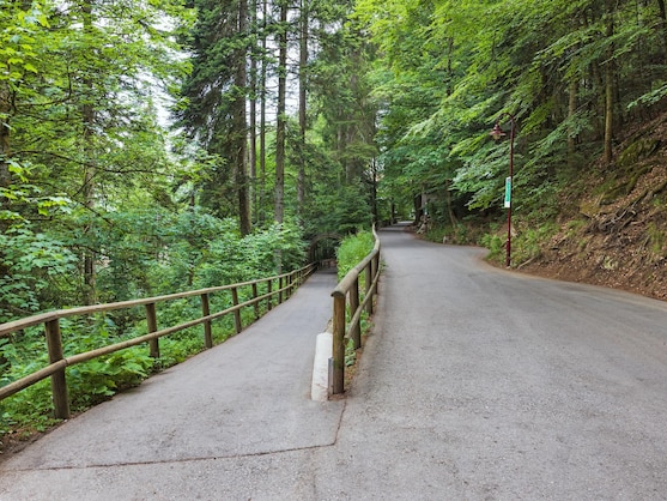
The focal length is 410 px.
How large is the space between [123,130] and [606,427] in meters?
8.25

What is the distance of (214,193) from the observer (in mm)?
15320

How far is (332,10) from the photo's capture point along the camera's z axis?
51.5ft

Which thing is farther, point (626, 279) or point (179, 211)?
point (179, 211)

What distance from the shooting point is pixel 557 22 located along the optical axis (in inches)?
420

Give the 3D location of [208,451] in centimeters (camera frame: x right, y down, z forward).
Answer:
(-78, 126, 256)

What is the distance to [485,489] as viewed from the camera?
211cm

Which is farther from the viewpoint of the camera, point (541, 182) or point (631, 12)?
point (541, 182)

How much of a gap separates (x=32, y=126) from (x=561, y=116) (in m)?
16.4

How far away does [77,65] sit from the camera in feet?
20.9

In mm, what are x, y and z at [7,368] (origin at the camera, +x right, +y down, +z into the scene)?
(-4177, 1512, 5186)

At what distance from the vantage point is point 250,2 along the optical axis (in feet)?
52.8

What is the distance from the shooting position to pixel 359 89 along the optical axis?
2658 cm

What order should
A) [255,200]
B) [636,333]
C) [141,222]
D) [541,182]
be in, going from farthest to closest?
1. [255,200]
2. [541,182]
3. [141,222]
4. [636,333]

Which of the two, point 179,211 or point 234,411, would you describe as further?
point 179,211

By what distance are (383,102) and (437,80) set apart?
800cm

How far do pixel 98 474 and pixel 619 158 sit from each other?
13247 mm

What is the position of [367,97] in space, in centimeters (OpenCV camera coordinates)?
(216, -988, 2641)

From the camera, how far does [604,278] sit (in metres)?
9.00

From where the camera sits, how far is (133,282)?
9.79 metres

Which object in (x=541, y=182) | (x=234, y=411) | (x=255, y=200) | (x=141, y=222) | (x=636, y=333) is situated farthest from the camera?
(x=255, y=200)

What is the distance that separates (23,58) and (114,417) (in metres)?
4.69

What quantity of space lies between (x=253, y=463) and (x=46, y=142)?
725 centimetres
